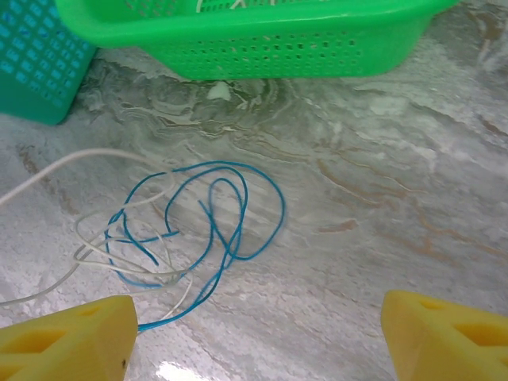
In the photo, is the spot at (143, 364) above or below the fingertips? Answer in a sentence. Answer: In the photo, the spot at (143, 364) is below the fingertips.
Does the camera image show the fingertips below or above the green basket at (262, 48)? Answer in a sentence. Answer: In the camera image, the fingertips are below the green basket at (262, 48).
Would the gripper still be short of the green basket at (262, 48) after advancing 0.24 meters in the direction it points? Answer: no
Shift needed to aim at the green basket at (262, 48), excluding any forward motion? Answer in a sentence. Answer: For the TCP to aim directly at the green basket at (262, 48), the required in-plane correction is 0.004 meters to the right and 0.070 meters up.
